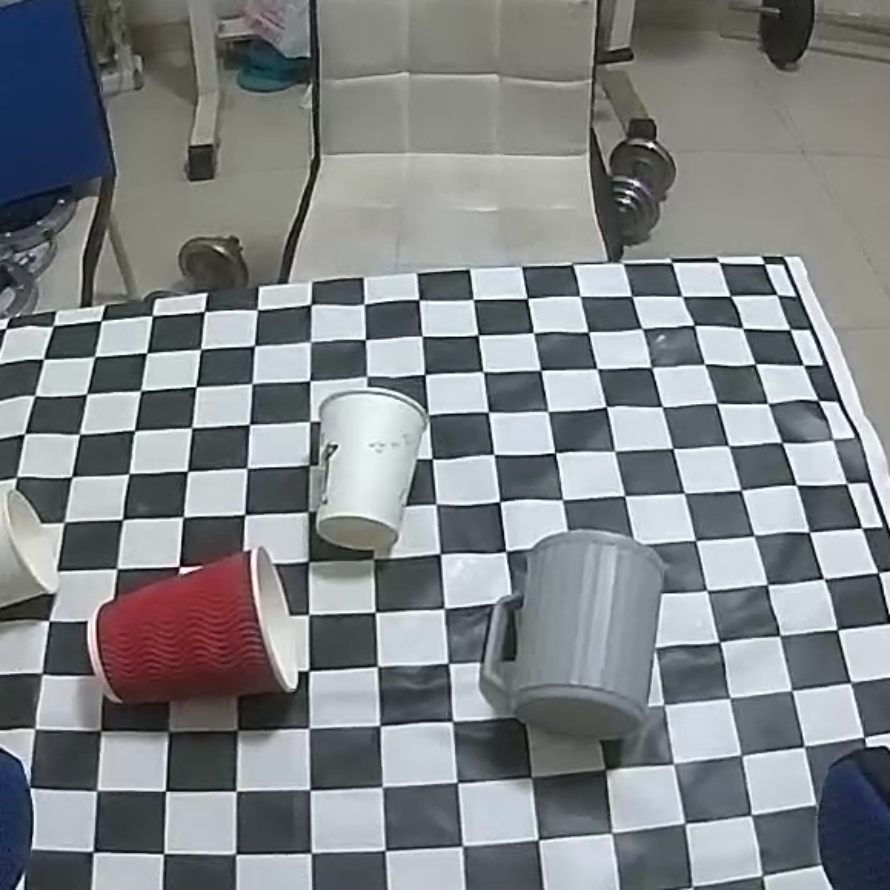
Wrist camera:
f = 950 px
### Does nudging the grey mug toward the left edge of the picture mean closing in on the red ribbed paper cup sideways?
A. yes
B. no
A

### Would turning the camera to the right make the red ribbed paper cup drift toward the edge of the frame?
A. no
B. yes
B

